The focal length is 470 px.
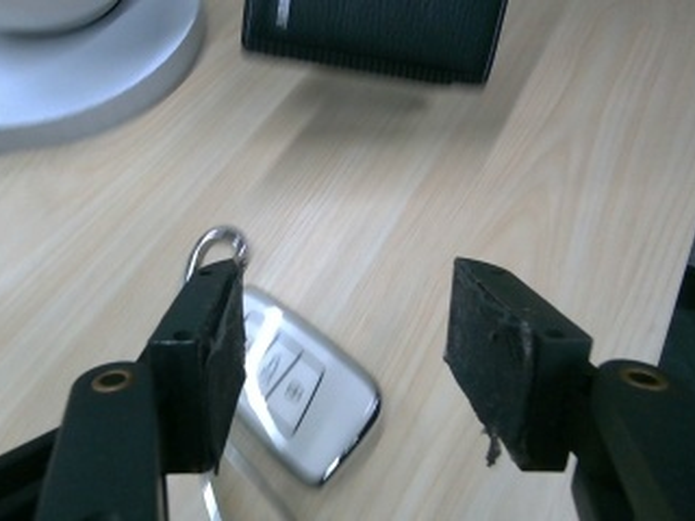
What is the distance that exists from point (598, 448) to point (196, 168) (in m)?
0.19

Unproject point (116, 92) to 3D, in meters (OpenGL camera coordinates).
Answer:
(-0.109, 0.080, -0.214)

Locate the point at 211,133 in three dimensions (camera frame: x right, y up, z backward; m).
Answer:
(-0.066, 0.062, -0.224)

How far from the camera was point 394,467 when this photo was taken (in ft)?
0.53

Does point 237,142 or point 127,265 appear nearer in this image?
point 127,265

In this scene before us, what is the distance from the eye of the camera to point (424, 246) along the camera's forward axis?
0.659 ft

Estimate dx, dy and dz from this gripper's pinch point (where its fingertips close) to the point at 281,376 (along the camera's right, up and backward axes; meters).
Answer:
(-0.023, -0.031, -0.041)

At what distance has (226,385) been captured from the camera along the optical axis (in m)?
0.08

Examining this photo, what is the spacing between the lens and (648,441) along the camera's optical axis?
0.188 ft

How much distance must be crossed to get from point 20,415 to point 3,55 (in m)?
0.18

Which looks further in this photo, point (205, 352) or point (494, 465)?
point (494, 465)

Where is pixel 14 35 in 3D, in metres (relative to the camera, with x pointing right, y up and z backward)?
(-0.173, 0.117, -0.230)

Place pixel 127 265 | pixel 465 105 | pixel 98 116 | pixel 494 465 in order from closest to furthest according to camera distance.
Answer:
pixel 494 465
pixel 127 265
pixel 98 116
pixel 465 105

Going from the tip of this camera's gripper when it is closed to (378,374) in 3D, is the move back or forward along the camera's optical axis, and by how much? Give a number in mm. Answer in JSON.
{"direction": "forward", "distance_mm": 61}

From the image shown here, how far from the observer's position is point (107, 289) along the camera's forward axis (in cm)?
18.3

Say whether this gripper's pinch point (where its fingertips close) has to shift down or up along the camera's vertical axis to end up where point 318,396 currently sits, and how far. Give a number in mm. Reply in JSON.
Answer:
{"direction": "down", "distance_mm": 37}

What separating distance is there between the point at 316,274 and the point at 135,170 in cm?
9.9

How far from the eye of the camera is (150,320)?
17.9cm

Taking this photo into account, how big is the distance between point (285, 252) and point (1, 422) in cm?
12.1

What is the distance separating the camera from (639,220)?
0.21 meters

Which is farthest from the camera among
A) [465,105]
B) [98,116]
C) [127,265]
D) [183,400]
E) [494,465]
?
[465,105]

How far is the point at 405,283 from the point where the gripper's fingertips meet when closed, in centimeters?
8.1

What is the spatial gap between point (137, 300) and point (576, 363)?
0.16 metres

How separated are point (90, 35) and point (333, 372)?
0.21 meters

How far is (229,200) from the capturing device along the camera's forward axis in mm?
206

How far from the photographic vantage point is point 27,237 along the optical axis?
192mm

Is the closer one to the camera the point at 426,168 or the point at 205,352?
the point at 205,352
